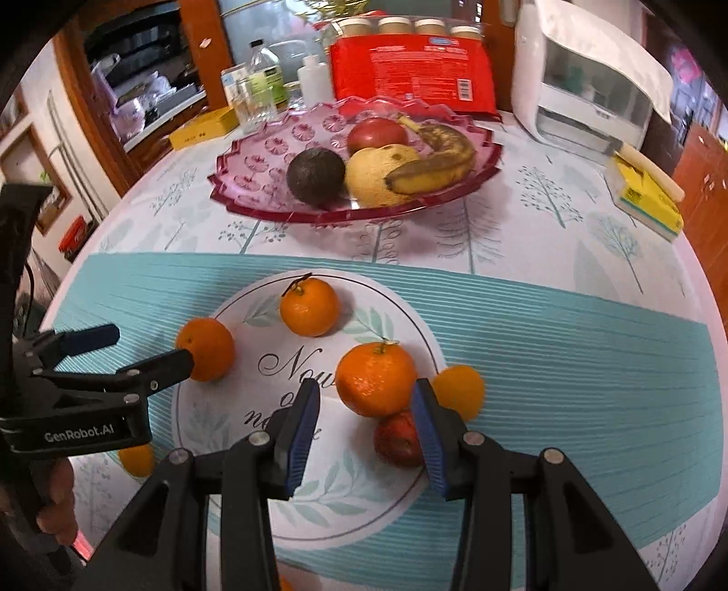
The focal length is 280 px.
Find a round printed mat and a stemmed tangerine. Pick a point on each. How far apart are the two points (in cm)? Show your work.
Round printed mat: pixel (328, 500), depth ~ 13.6 cm
Stemmed tangerine: pixel (309, 307), depth ~ 17.2 cm
Offset across the image ~ 11.5 cm
Depth offset = 17.2 - 13.6 = 3.6 cm
Straight-line distance = sqrt(offset across the image**2 + depth offset**2) = sqrt(11.5**2 + 3.6**2) = 12.1 cm
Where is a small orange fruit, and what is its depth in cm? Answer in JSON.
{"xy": [460, 390], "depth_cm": 13.8}
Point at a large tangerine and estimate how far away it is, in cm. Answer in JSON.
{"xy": [206, 348], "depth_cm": 15.9}
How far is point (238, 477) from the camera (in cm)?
5.9
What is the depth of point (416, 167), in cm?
17.3
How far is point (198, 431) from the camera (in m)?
0.161
